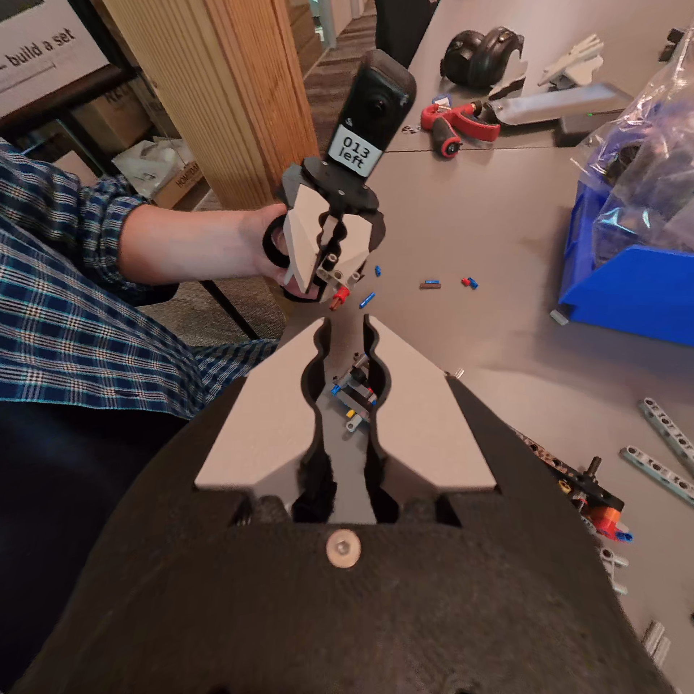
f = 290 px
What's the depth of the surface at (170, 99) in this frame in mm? 447 mm or so.
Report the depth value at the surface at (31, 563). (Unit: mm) 183 mm.
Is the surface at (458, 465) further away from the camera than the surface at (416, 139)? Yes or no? No
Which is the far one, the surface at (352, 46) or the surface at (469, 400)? The farther one is the surface at (352, 46).
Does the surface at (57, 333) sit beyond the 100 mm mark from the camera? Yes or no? Yes
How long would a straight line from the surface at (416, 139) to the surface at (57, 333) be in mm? Approximately 578 mm.
